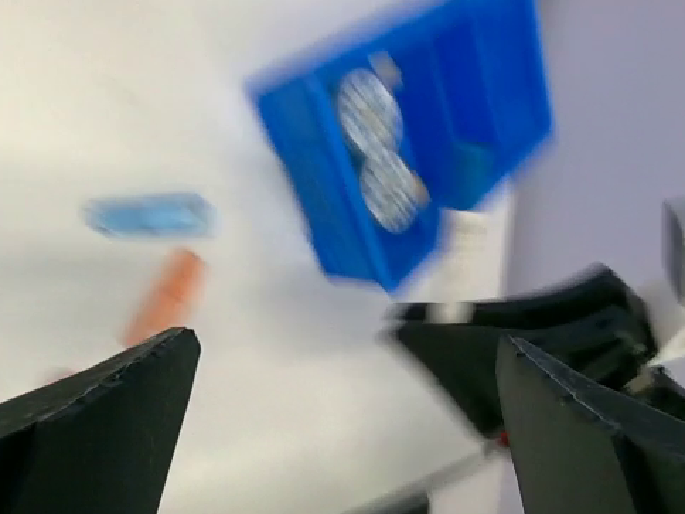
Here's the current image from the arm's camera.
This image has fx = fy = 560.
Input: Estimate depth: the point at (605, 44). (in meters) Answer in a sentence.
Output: In camera coordinates, the point at (605, 44) has a depth of 0.741 meters.
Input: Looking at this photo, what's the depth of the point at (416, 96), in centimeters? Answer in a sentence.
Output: Measured from the camera, the point at (416, 96) is 59.0 centimeters away.
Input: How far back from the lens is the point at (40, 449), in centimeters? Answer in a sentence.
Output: Along the camera's viewing axis, the point at (40, 449) is 8.1 centimeters out.
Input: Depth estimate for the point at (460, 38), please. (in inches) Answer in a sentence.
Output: The z-distance from the camera to the point at (460, 38) is 22.8 inches.
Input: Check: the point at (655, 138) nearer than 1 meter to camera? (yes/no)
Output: yes
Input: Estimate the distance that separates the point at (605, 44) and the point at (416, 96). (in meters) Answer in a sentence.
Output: The distance separating the point at (605, 44) and the point at (416, 96) is roughly 0.334 meters.
